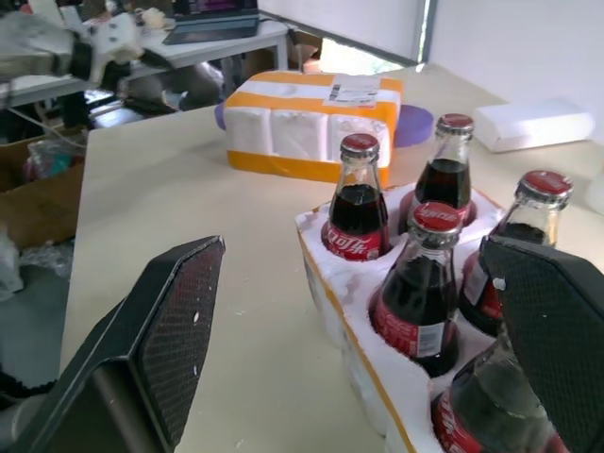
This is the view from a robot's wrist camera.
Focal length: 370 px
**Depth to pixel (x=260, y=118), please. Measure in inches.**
20.1 inches

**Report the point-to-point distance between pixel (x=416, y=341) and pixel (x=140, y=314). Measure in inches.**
8.1 inches

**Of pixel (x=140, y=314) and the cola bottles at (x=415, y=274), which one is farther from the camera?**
The cola bottles at (x=415, y=274)

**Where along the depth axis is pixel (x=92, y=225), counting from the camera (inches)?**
19.7 inches

